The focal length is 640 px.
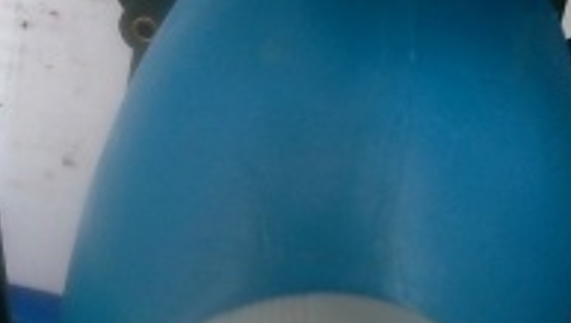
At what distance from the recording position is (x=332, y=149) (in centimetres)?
7.3

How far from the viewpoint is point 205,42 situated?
0.268ft

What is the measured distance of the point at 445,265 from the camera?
7.3cm

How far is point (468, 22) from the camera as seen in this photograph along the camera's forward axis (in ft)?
0.267

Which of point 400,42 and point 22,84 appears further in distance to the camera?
point 22,84

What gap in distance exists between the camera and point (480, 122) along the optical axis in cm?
7.7

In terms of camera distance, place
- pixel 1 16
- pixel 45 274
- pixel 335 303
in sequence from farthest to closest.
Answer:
pixel 45 274, pixel 1 16, pixel 335 303

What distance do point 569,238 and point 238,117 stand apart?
1.73 inches

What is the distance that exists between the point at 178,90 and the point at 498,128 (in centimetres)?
3.9

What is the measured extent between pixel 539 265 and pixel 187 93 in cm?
4.7

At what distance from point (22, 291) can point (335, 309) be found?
338 mm

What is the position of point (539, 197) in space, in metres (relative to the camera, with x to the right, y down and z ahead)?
(0.030, 0.004, 0.079)

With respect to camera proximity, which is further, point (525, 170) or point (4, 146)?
point (4, 146)

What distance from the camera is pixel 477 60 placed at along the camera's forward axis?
79mm

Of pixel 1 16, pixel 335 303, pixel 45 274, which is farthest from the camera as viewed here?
pixel 45 274

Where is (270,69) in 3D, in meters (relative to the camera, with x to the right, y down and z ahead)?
(-0.002, -0.011, 0.077)

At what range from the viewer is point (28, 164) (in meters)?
0.352

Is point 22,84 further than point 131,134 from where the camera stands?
Yes

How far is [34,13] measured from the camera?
0.336 metres

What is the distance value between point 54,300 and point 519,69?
33.5 cm

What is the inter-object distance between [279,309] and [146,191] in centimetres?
2.4

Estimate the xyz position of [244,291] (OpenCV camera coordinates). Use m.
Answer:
(-0.005, 0.015, 0.071)

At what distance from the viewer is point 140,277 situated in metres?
0.076
